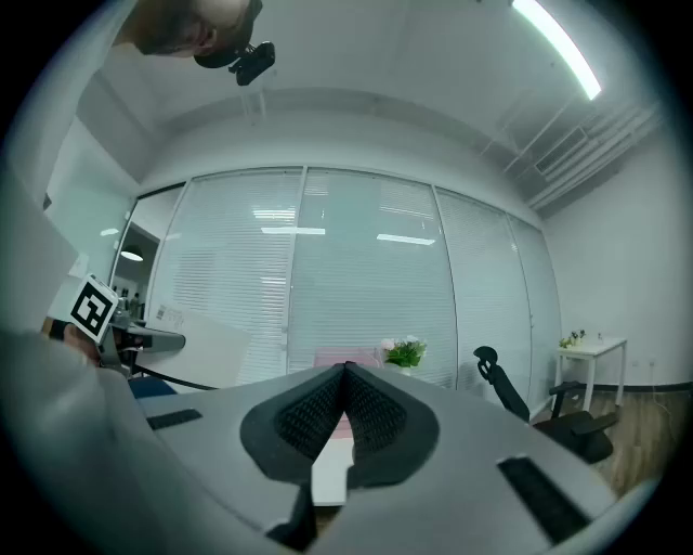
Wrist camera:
Q: Depth-wise, which is further back, pixel (298, 340) or pixel (322, 381)?
A: Pixel (298, 340).
Q: What's nearer the camera in this picture, pixel (349, 130) or pixel (253, 237)?
A: Pixel (253, 237).
Q: Give me the depth of pixel (282, 328). (in centimetres)
A: 83.8 cm.
Q: Which is closer: pixel (472, 215), pixel (417, 278)?
A: Pixel (417, 278).
Q: How far is it from pixel (298, 340) over to pixel (417, 278), in centimetres?
A: 82.5 cm.
